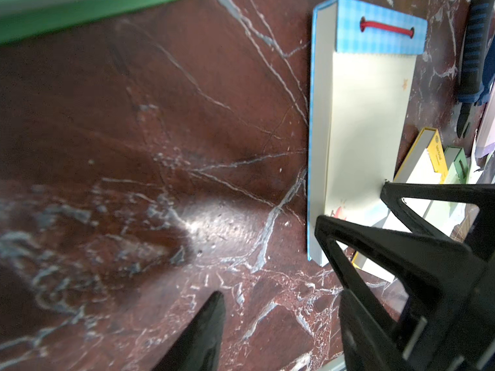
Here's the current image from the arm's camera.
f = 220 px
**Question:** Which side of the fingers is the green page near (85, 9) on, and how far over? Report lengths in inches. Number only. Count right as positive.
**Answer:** -2.2

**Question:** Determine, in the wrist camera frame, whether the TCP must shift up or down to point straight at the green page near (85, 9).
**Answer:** up

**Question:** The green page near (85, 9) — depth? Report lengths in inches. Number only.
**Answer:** 2.4

